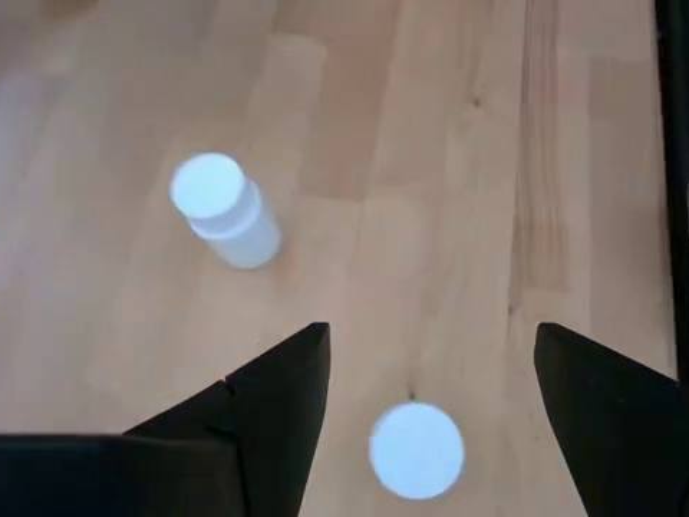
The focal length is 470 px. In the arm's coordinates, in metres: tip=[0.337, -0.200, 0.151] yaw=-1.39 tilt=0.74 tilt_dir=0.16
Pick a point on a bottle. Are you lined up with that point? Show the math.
Bottle: pixel (416, 451)
Where the gripper would land if lowered straight down: (393, 408)
Gap right in the image ≈ 0.006 m
Gap up in the image ≈ -0.022 m
Image right, in the arm's axes = (cos(yaw), sin(yaw)) = (cos(-1.39), sin(-1.39)) = (0.180, -0.984)
Image up, in the arm's axes = (-sin(yaw), cos(yaw)) = (0.984, 0.180)
Move = gap right × image right + gap up × image up = 0.006 × (0.180, -0.984) + (-0.022) × (0.984, 0.180) = (-0.021, -0.010) m
Goal = tip + move = (0.337, -0.200) + (-0.021, -0.010) = (0.316, -0.210) m
Length of the move = √((-0.021)² + (-0.010)²) = 0.023 m
Lined up (within 0.02 m)? 0.023 ≥ 0.02, so no
